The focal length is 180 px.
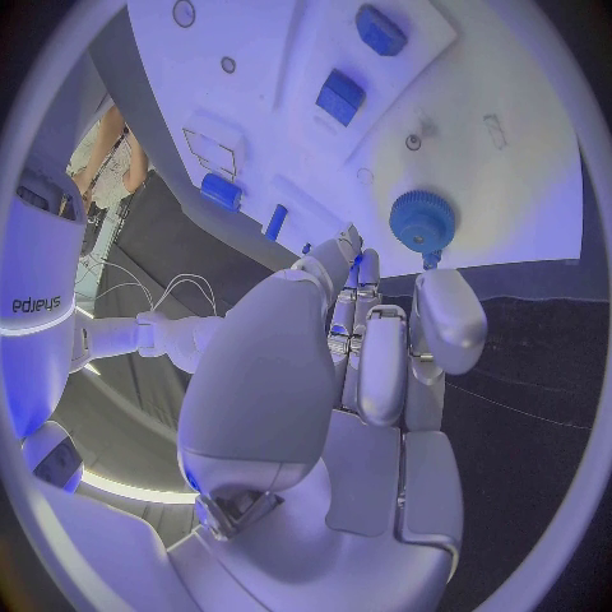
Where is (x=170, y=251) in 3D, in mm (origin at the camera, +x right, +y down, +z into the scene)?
(-972, -314, 969)

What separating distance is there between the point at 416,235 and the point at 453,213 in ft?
0.125

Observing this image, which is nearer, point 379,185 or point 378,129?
point 378,129

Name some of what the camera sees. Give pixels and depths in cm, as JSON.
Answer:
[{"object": "blue gear", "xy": [422, 219], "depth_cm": 11.7}]

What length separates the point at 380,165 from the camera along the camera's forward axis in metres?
0.113

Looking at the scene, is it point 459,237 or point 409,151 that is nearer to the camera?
point 409,151

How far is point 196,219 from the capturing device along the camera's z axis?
0.572 meters

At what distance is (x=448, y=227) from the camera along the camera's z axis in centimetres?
11.1

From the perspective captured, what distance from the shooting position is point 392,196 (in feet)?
0.435

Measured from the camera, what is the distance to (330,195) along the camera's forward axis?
17.1 centimetres

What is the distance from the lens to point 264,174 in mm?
188

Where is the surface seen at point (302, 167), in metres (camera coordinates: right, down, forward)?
(-0.005, -0.114, 0.155)

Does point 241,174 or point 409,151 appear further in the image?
point 241,174

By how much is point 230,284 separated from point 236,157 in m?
1.131

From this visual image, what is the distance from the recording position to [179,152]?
19.5 centimetres

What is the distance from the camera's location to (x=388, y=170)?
11.4 centimetres

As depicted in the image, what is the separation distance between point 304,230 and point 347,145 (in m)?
0.150

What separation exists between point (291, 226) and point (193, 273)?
113.7 cm
